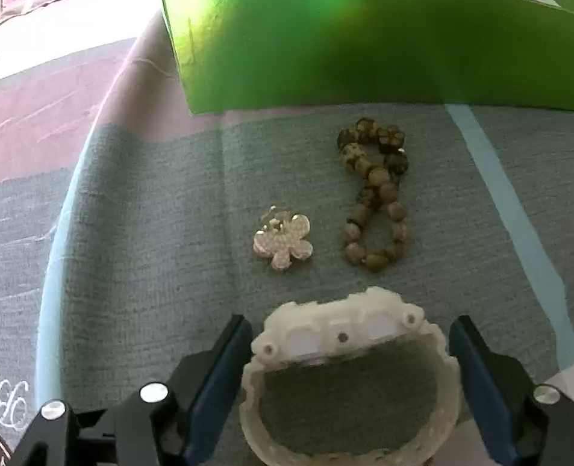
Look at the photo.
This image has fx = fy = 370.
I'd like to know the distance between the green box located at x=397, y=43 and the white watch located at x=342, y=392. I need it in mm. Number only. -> 150
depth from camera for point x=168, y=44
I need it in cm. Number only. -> 20.7
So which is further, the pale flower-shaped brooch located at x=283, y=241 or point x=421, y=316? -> pale flower-shaped brooch located at x=283, y=241
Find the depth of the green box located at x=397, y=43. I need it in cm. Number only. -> 15.0
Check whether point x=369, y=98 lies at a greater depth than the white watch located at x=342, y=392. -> yes
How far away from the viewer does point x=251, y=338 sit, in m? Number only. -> 0.117
